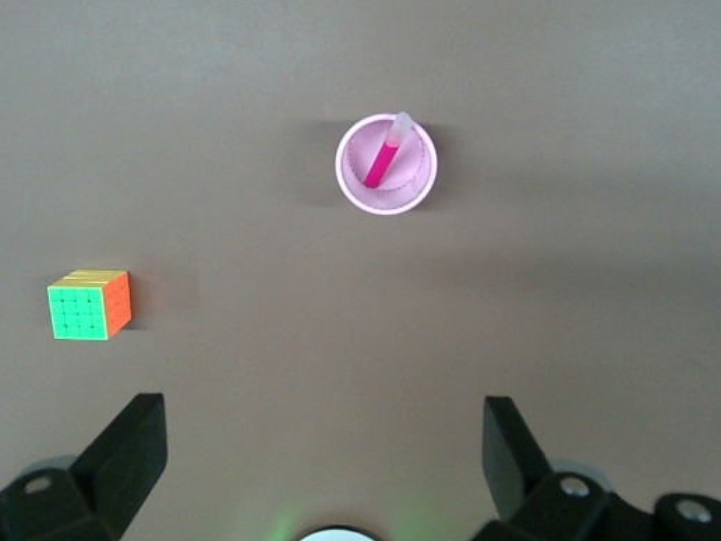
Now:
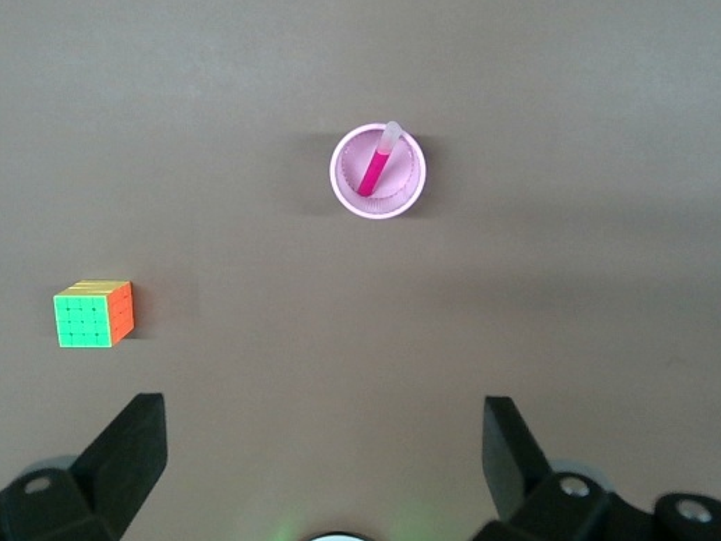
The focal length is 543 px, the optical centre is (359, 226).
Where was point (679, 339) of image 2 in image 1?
[696, 341]
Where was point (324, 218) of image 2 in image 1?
[328, 209]
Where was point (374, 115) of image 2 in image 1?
[383, 101]
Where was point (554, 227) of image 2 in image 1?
[569, 224]
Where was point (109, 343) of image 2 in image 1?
[105, 336]
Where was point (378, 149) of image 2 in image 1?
[387, 141]
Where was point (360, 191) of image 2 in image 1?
[367, 183]
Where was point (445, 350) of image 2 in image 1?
[452, 348]
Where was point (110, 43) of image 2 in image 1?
[105, 22]
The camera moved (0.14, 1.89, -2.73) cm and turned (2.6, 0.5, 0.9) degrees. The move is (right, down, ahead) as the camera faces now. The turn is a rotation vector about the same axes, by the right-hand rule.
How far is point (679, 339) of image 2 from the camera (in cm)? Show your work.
Match in image 1: (696, 341)
Lens distortion: small
Corrected for the turn = (696, 341) rotated by (-2.6, -0.5, -0.9) degrees = (695, 361)
Shift in y = 361 - 339 = 22 px
Pixels from centre = 361 - 226 = 135 px
Depth = (focal length * move down - pixels from centre * move ahead) / shift = (543 * 1.89 - 135 * (-2.73)) / 22 = (1026.27 - (-368.55)) / 22 = 1394.82 / 22 = 63.4 cm
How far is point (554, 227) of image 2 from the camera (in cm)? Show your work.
Match in image 1: (569, 224)
Lens distortion: small
Corrected for the turn = (569, 224) rotated by (-2.6, -0.5, -0.9) degrees = (564, 245)
Shift in y = 245 - 227 = 18 px
Pixels from centre = 245 - 226 = 19 px
Depth = (focal length * move down - pixels from centre * move ahead) / shift = (543 * 1.89 - 19 * (-2.73)) / 18 = (1026.27 - (-51.87)) / 18 = 1078.14 / 18 = 59.9 cm
